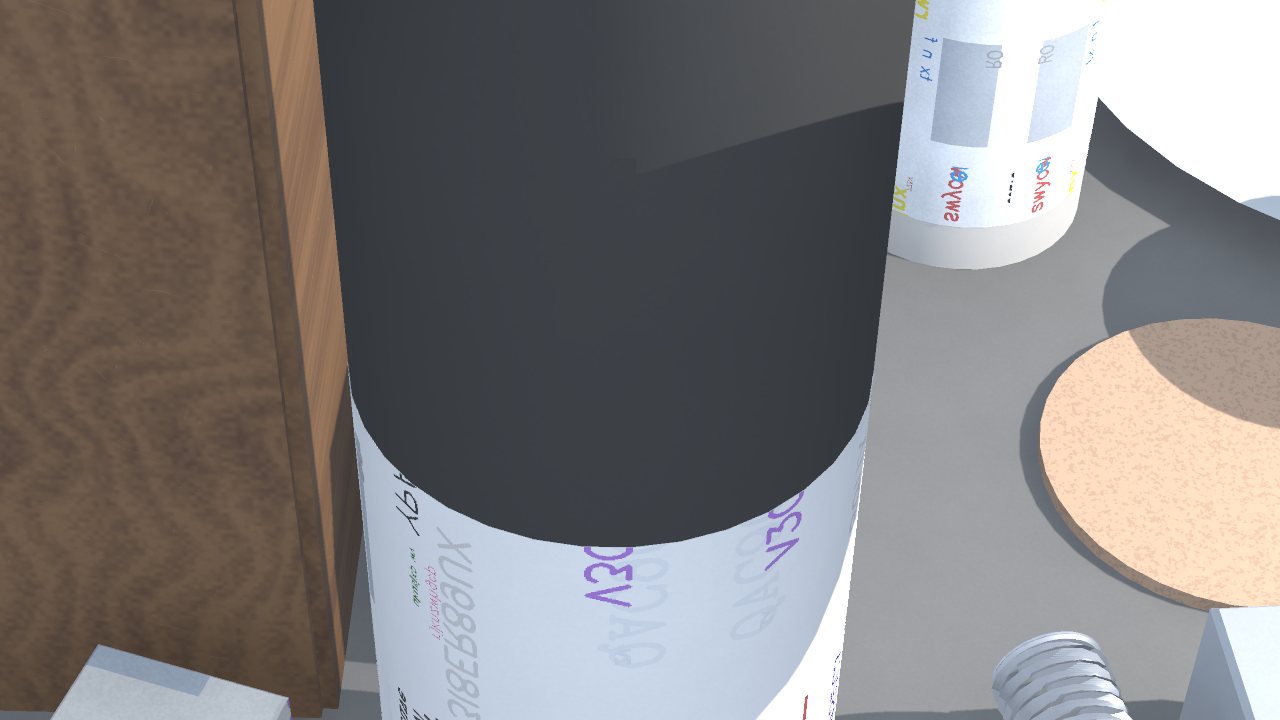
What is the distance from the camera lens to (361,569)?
1.885 ft

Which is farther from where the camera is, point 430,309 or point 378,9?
point 430,309

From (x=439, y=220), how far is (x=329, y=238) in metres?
0.178

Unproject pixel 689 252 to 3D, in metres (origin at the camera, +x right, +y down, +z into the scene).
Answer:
(0.007, -0.015, 0.333)

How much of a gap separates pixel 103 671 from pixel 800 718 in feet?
0.527

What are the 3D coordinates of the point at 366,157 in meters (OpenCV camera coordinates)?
(-0.039, -0.029, 0.342)

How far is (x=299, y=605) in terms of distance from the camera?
51.6 centimetres

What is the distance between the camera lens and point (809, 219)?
1.118 feet

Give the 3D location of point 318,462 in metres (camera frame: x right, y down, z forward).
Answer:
(-0.067, 0.021, 0.502)

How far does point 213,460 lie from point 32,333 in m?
0.046

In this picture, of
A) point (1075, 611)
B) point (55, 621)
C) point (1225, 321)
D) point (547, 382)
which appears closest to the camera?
point (547, 382)

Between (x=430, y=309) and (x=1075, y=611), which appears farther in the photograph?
(x=1075, y=611)

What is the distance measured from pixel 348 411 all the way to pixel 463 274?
21.4 cm

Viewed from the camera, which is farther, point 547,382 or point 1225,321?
point 1225,321

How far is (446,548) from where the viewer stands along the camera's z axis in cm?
38.7

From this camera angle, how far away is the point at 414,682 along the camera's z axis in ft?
1.386

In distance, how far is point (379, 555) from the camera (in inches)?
16.19

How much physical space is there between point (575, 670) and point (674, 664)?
16 millimetres

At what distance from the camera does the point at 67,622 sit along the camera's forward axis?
52.1 cm

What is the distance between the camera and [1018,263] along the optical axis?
2.155 ft

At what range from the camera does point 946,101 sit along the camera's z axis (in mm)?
617

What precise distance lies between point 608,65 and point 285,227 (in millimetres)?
147

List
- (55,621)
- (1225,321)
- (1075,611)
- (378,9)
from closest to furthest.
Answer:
(378,9) → (55,621) → (1075,611) → (1225,321)
